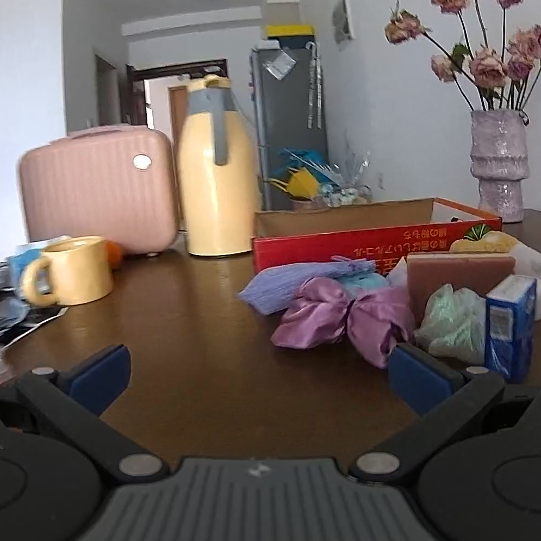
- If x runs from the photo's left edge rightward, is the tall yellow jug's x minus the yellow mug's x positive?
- yes
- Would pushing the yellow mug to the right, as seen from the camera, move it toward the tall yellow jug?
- yes
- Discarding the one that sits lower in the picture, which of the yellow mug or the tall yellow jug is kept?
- the tall yellow jug
